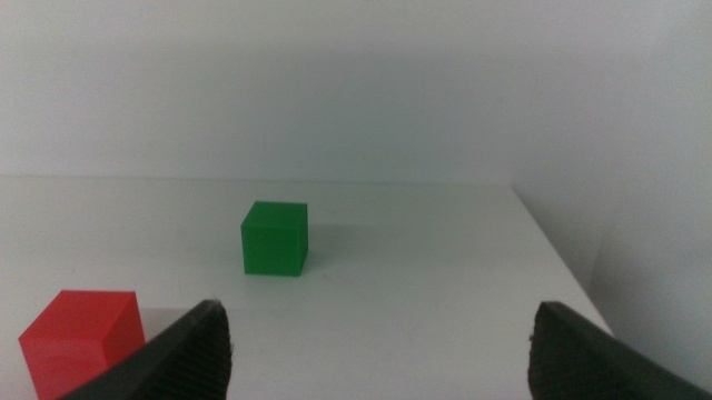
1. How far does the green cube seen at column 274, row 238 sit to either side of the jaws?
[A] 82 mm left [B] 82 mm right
A
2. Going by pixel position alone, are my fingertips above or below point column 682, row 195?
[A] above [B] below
B
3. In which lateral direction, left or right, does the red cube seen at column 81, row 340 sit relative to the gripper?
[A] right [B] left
B
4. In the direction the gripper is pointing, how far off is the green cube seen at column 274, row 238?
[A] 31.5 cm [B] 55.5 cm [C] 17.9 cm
A
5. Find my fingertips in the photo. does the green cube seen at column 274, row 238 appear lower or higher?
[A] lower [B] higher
B
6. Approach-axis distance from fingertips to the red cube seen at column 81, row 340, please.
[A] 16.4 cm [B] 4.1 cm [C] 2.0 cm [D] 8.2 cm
A
